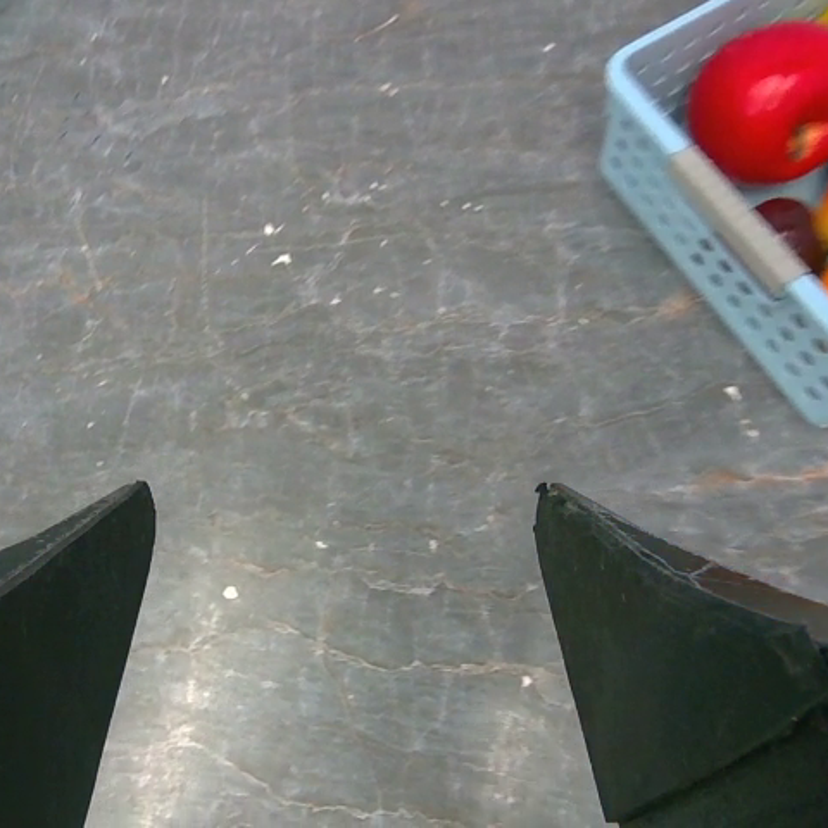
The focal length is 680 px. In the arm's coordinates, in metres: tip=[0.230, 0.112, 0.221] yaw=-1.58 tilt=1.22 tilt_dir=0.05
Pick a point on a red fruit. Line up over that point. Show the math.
Red fruit: pixel (773, 99)
Going straight down, the gripper lands at: (413, 579)
Offset right in the picture ~ 0.190 m
Offset up in the picture ~ 0.219 m
Picture right, in the arm's axes = (cos(yaw), sin(yaw)) = (cos(-1.58), sin(-1.58)) = (-0.009, -1.000)
Picture up, in the arm's axes = (-sin(yaw), cos(yaw)) = (1.000, -0.009)
Move = offset right * picture right + offset up * picture up = 0.190 * (-0.009, -1.000) + 0.219 * (1.000, -0.009) = (0.217, -0.192) m
New position = tip + move = (0.230, 0.112) + (0.217, -0.192) = (0.447, -0.080) m
Length of the move = sqrt(0.217**2 + (-0.192)**2) = 0.290 m
Lined up already (within 0.02 m)? 0.290 >= 0.02, so no
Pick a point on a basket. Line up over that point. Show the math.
Basket: pixel (730, 225)
Going straight down, the gripper lands at: (413, 579)
Offset right in the picture ~ 0.153 m
Offset up in the picture ~ 0.142 m
Picture right, in the arm's axes = (cos(yaw), sin(yaw)) = (cos(-1.58), sin(-1.58)) = (-0.009, -1.000)
Picture up, in the arm's axes = (-sin(yaw), cos(yaw)) = (1.000, -0.009)
Move = offset right * picture right + offset up * picture up = 0.153 * (-0.009, -1.000) + 0.142 * (1.000, -0.009) = (0.141, -0.154) m
New position = tip + move = (0.230, 0.112) + (0.141, -0.154) = (0.371, -0.042) m
Length of the move = sqrt(0.141**2 + (-0.154)**2) = 0.209 m
Lined up already (within 0.02 m)? 0.209 >= 0.02, so no
